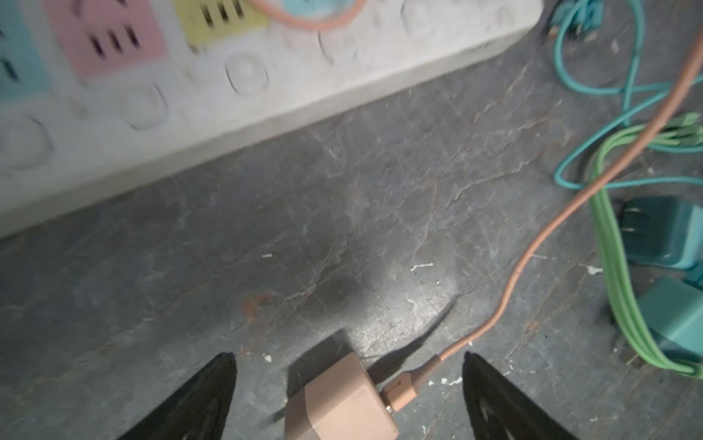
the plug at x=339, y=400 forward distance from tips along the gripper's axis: 0.8 cm
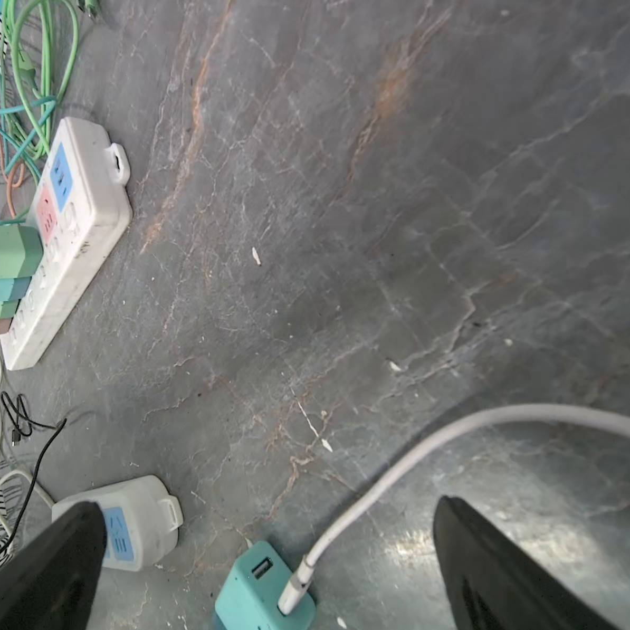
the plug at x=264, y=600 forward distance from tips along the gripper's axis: 2.9 cm
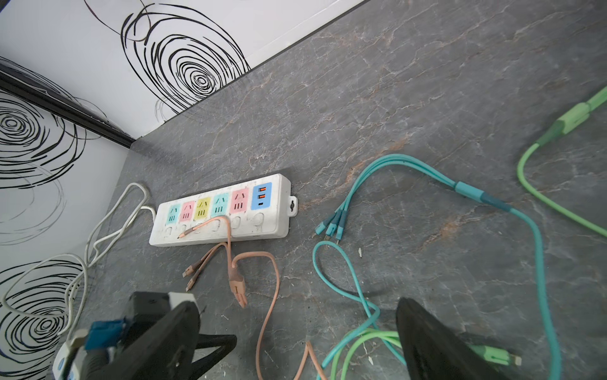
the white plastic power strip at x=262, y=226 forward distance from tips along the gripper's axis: 16.2 cm
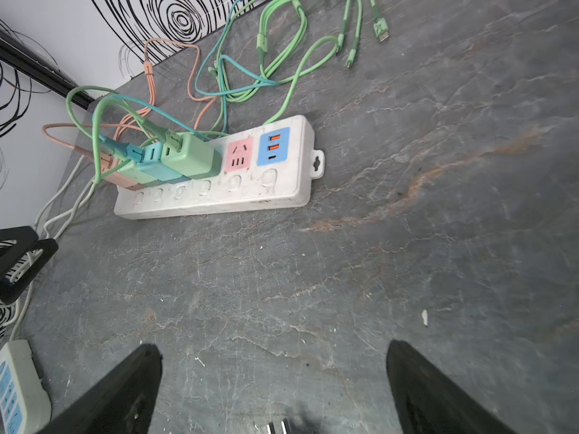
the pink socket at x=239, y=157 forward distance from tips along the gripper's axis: 19.0 cm
